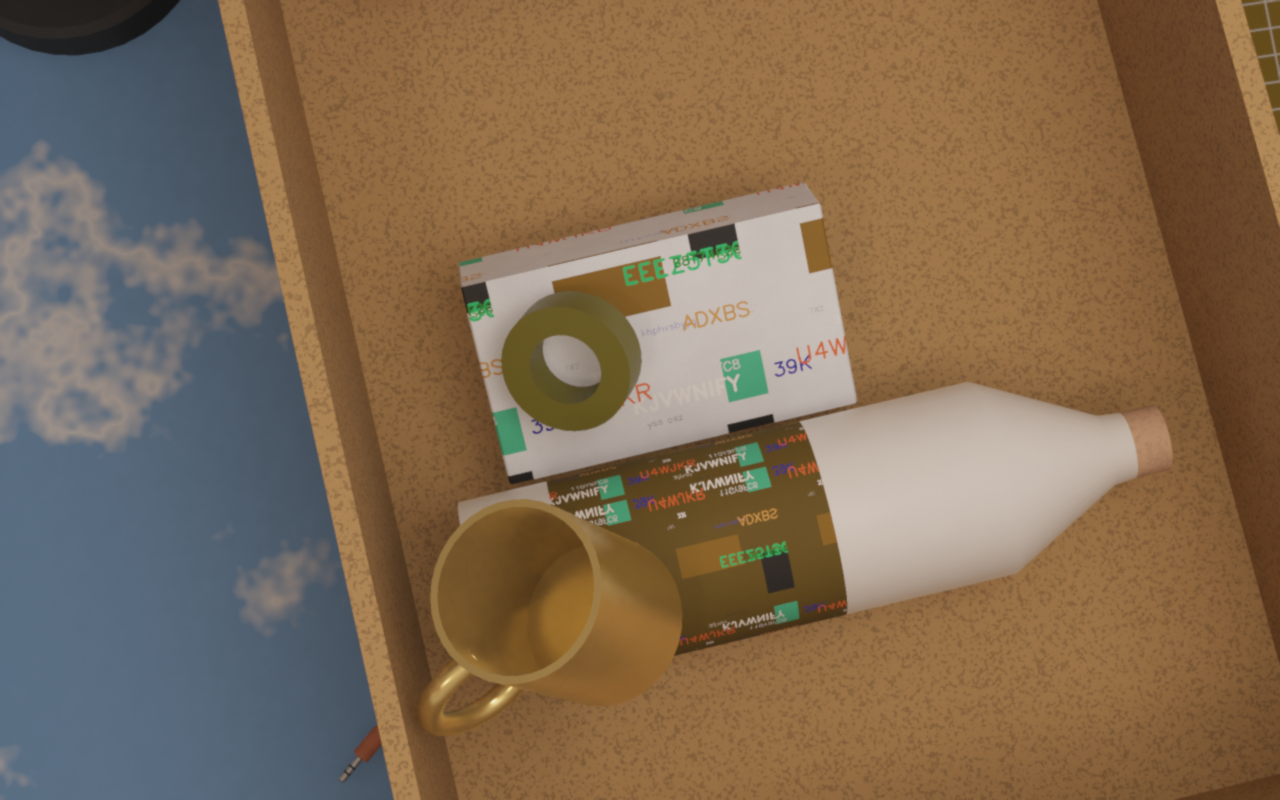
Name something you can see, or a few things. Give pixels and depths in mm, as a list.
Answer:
- bottle (859, 503): 961 mm
- mug (540, 607): 949 mm

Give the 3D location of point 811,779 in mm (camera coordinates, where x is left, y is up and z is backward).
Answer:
(-78, -173, -1032)

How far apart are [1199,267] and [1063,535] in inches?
5.42

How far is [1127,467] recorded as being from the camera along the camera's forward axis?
0.995m

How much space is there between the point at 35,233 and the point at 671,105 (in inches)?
12.09

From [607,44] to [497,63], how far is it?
5.3 centimetres

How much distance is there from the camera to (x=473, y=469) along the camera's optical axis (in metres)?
1.051

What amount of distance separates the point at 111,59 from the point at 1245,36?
1.724 feet

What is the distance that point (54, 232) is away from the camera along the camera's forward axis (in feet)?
3.509

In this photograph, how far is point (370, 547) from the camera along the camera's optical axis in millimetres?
901

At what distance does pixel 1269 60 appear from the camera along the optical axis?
1.923m

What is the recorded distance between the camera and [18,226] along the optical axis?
3.510 feet

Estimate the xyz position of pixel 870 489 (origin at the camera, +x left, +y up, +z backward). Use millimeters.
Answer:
(-98, -38, -962)

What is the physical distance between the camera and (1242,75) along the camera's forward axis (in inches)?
35.63

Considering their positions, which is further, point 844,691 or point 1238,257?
point 844,691

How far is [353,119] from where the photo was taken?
1.074 metres

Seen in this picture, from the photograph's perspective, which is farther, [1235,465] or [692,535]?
[1235,465]
